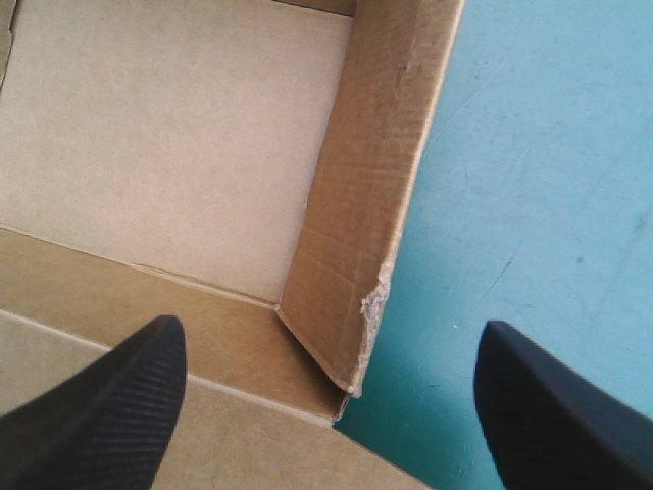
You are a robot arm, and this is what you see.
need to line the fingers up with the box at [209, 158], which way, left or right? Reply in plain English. Going by the photo, left.
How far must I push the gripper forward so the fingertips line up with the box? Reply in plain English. 19.0 cm ahead.
